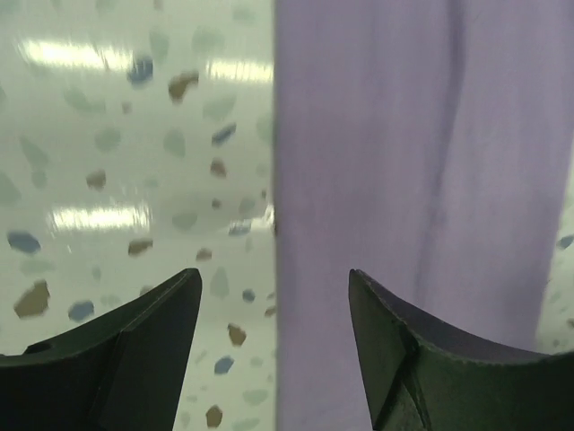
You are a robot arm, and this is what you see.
how far away is point (468, 416) from the camera in this shot
Options: 0.056 metres | 0.034 metres | 0.021 metres
Answer:
0.056 metres
depth of point (115, 140)
Options: 0.189 metres | 0.271 metres
Answer:
0.189 metres
Could you estimate how far point (240, 187) is from the camera?
Options: 0.413 metres | 0.215 metres | 0.796 metres
Answer:
0.215 metres
Can you tell how far point (55, 136) is from the camera?
Options: 0.090 metres | 0.181 metres | 0.127 metres | 0.258 metres
Answer:
0.181 metres
How far is point (240, 187) away from point (115, 140)?
Options: 0.138 metres | 0.074 metres
Answer:
0.074 metres
How far is point (468, 416) located from point (50, 213)?
Options: 0.460 metres | 0.214 metres
Answer:
0.214 metres
What is the true 3D distance from point (419, 203) to point (263, 171)?
Options: 0.176 metres | 0.116 metres | 0.077 metres
Answer:
0.116 metres
